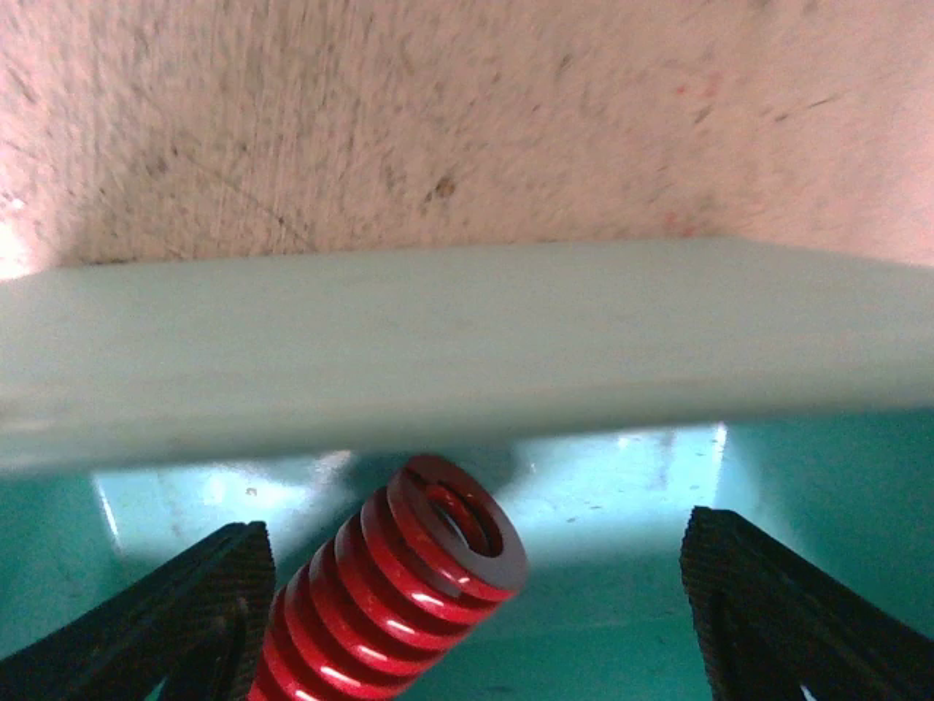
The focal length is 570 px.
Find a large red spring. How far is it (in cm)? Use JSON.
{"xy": [419, 565], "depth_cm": 9.4}
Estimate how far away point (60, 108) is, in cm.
8.5
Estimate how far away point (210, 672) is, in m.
0.081
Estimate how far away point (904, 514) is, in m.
0.088
